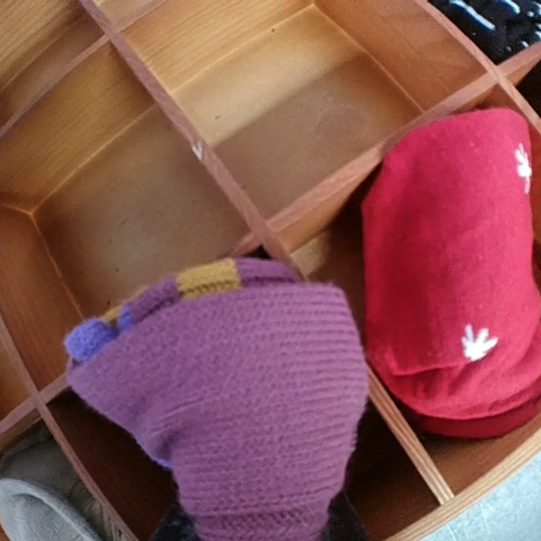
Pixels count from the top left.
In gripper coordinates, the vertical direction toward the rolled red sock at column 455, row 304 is up.
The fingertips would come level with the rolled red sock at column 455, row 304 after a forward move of 8 mm.
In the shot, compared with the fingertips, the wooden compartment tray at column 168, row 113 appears higher.
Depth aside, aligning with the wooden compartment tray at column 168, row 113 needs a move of 26 mm to the left and 88 mm up.
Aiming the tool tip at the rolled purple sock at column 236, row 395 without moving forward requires 4 mm to the left and 45 mm up.
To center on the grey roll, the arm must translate left.
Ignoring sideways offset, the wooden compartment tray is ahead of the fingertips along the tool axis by 42 mm.
